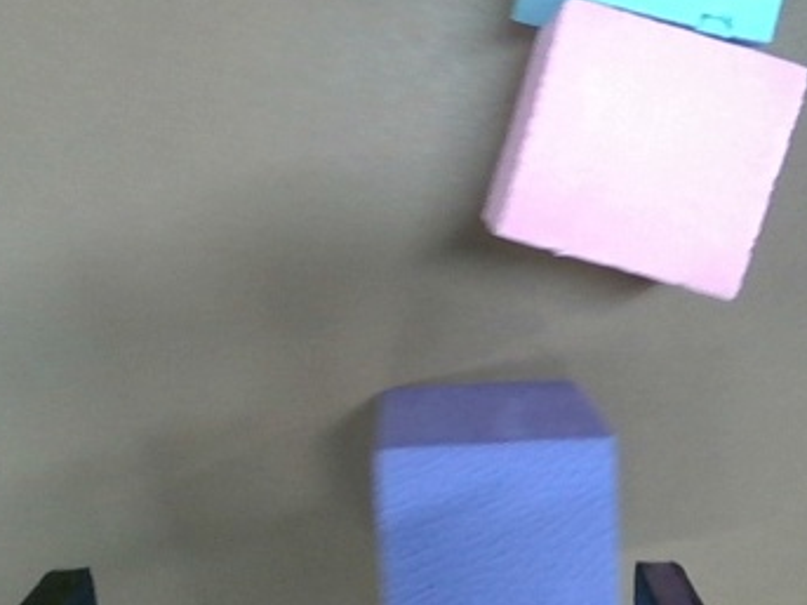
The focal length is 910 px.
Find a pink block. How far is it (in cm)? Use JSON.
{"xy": [650, 147], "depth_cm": 22.3}
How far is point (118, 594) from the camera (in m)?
0.289
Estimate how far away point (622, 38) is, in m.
0.220
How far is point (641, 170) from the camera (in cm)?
22.3
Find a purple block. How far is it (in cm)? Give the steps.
Pixel: (497, 556)
Endpoints: (375, 529), (620, 521)
Span in pixels = sqrt((620 - 375)^2 + (529 - 521)^2) = 245 px
Physical span ≈ 6.2 cm
Distance = focal length * physical span / span in pixels = 910 * 6.2 / 245 = 23.0 cm
